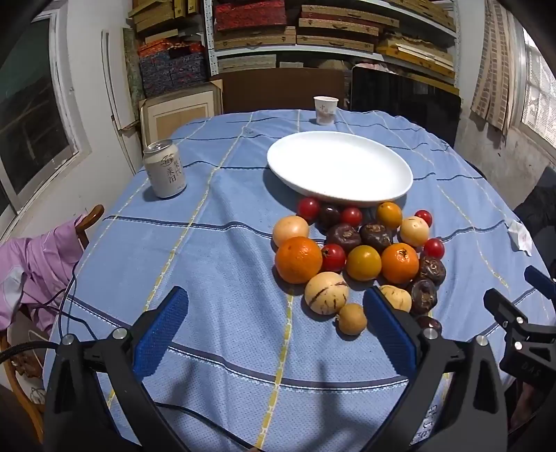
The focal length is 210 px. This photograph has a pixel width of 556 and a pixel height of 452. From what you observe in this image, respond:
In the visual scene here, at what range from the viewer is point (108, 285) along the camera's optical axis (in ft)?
0.677

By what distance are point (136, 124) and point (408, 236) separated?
177.1cm

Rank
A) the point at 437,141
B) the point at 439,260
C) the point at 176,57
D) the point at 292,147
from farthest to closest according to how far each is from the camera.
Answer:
the point at 176,57 > the point at 437,141 > the point at 292,147 > the point at 439,260

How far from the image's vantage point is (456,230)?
0.803 ft

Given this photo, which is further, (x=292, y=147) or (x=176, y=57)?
(x=176, y=57)

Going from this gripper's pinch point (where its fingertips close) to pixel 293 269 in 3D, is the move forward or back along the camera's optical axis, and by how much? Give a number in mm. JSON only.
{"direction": "forward", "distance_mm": 62}

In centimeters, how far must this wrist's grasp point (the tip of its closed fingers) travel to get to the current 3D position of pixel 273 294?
7.5

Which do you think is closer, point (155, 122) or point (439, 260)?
point (439, 260)

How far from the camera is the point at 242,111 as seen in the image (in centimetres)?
127.6

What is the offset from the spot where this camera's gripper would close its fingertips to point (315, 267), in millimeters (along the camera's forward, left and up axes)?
(64, -38, -1)

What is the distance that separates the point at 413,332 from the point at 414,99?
5.457 feet

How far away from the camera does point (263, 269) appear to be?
0.220 metres

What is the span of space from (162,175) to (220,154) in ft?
0.560

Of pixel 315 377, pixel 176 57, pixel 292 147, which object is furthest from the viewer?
pixel 176 57

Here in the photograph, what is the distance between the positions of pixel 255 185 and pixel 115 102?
1443mm

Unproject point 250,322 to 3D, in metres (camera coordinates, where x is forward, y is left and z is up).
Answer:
(0.185, 0.023, -0.086)

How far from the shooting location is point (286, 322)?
0.179m

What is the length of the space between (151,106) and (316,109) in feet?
4.243

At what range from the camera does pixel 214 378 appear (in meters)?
0.140

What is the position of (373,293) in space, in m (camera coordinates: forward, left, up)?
(0.095, -0.049, -0.032)

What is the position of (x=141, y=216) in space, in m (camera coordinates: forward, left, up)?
(0.301, 0.218, 0.022)

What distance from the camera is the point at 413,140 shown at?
505mm

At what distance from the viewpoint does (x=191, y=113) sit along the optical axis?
1217 mm

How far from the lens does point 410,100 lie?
107.1 centimetres

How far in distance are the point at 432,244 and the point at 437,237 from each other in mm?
49

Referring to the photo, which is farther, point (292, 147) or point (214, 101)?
point (214, 101)

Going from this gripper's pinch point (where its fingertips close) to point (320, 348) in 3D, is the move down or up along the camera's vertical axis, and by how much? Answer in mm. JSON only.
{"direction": "down", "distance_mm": 69}
